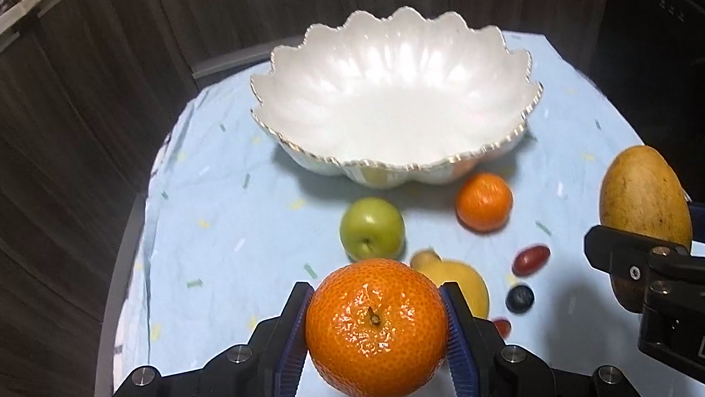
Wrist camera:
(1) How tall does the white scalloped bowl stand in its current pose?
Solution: In this pose, the height of the white scalloped bowl is 0.062 m.
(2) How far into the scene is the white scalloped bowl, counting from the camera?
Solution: The distance between the camera and the white scalloped bowl comes out to 0.367 m.
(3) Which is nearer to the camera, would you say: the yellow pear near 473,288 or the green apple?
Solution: In this photo, of the yellow pear near 473,288 and the green apple, the one closer to the camera is the yellow pear.
